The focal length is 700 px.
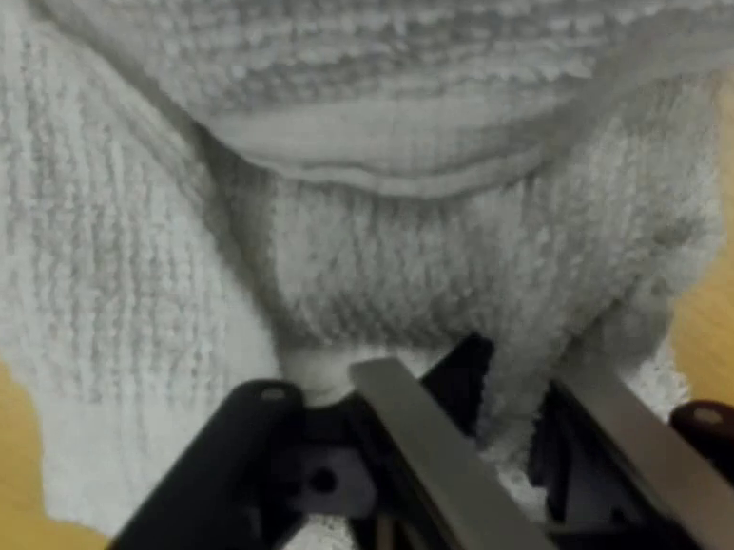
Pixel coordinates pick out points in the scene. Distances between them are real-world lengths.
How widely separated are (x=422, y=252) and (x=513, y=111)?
0.035 meters

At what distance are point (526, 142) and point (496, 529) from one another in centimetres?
7.8

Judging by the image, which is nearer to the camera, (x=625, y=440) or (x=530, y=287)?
(x=625, y=440)

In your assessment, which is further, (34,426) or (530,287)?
(34,426)

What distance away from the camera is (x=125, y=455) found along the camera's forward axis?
0.167 meters

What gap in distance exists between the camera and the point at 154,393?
0.162 m

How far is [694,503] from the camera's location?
0.299 ft

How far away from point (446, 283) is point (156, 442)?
0.078 metres

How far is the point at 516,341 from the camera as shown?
0.143 meters

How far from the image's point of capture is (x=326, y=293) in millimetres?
154

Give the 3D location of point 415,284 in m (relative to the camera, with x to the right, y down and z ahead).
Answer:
(0.011, 0.002, 0.151)

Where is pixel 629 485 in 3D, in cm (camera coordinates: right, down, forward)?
(3.8, 3.0, 10.1)

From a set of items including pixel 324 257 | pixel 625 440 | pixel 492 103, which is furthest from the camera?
pixel 324 257

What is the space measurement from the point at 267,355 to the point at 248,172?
4.1 cm

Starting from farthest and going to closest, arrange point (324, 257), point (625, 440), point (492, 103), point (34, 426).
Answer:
1. point (34, 426)
2. point (324, 257)
3. point (492, 103)
4. point (625, 440)

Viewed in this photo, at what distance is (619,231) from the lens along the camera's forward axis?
0.457 feet

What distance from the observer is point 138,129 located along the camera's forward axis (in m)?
0.147

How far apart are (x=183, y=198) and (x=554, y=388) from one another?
0.282 feet

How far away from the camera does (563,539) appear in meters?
0.086

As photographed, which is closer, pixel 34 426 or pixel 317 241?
pixel 317 241

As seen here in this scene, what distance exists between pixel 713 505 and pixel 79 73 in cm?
13.8

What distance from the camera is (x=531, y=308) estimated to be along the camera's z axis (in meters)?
0.141

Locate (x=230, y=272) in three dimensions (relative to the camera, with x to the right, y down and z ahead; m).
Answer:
(-0.030, -0.001, 0.154)
